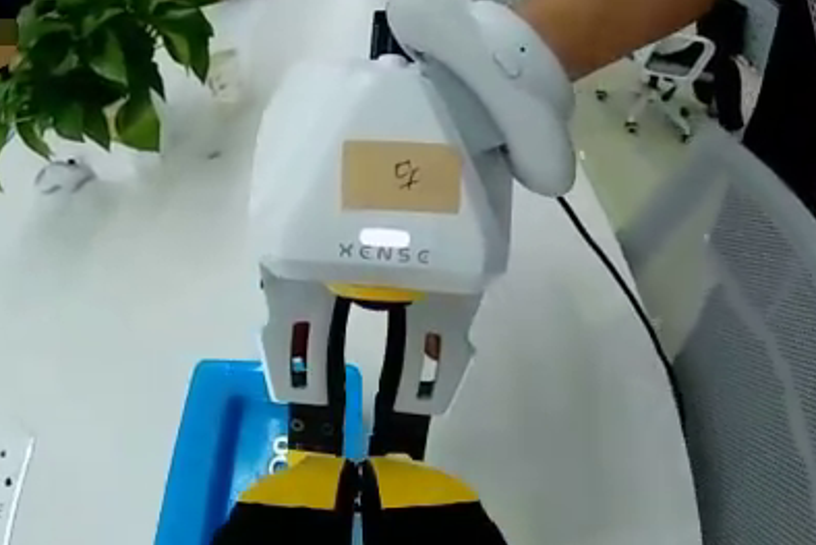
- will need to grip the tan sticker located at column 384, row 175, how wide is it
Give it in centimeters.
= 1.5
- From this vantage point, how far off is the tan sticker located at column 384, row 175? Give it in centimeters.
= 9.2
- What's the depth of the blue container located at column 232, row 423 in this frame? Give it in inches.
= 12.3
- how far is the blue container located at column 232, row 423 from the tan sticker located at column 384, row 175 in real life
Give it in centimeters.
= 28.2
